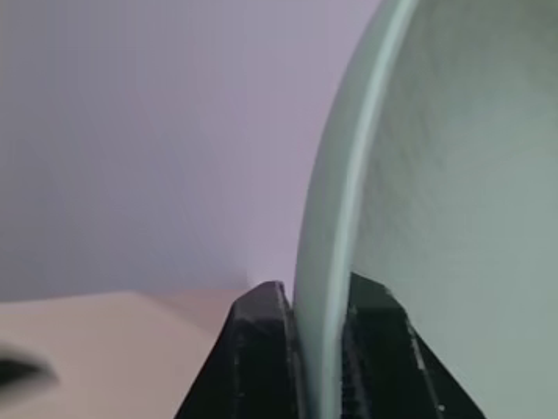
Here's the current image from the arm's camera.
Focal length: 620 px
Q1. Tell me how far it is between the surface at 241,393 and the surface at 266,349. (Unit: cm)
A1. about 0.6 cm

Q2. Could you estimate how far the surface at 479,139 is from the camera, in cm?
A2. about 13.4 cm

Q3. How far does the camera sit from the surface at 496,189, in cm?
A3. about 14.0 cm

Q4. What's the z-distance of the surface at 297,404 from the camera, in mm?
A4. about 62 mm

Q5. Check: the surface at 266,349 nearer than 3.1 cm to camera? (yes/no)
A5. no

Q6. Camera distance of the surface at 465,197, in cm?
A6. about 13.1 cm

